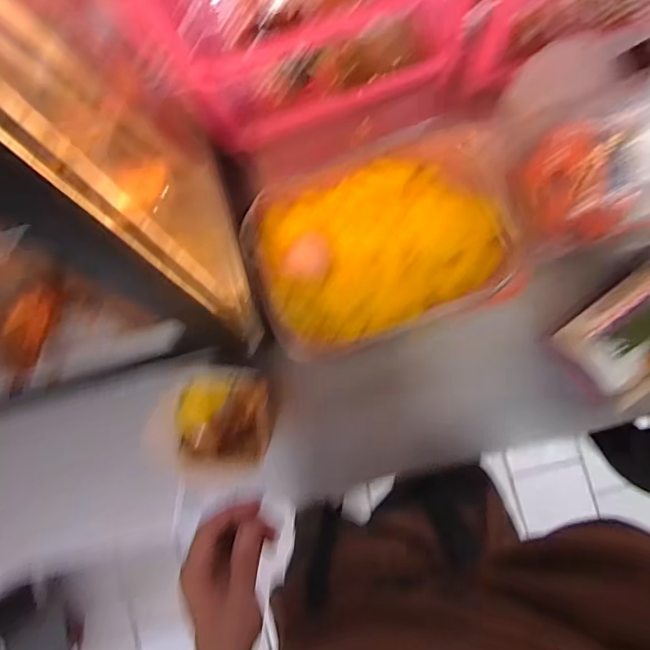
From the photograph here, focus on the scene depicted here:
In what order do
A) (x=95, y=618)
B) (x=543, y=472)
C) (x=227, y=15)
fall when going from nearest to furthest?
(x=227, y=15), (x=543, y=472), (x=95, y=618)

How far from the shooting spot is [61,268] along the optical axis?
0.50 m

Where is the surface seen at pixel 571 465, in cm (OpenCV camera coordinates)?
(71.5, 40.9, 142.8)

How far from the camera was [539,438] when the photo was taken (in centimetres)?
143.7

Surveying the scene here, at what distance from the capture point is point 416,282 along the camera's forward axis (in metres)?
0.57

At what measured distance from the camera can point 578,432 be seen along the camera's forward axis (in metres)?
1.39

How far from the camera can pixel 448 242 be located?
22.26 inches

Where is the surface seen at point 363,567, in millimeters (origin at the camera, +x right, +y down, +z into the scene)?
(39, 244, 494)

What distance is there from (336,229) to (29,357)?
359 mm

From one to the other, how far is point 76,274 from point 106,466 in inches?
60.86

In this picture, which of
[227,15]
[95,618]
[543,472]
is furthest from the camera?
[95,618]

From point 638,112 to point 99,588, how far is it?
2.07 m

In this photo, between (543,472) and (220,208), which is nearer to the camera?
(220,208)

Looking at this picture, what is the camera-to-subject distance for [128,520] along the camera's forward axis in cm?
185.7

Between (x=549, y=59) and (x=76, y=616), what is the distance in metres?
2.10

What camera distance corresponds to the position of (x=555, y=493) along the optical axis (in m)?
1.44

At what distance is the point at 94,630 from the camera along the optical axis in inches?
68.64

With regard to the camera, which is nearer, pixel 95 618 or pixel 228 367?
pixel 228 367

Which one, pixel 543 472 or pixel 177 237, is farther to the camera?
pixel 543 472

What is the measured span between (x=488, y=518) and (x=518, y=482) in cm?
103.1

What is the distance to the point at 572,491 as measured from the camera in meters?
1.43

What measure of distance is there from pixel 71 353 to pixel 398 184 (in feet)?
1.38

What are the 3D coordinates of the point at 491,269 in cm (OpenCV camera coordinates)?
(19.6, -6.6, 58.1)
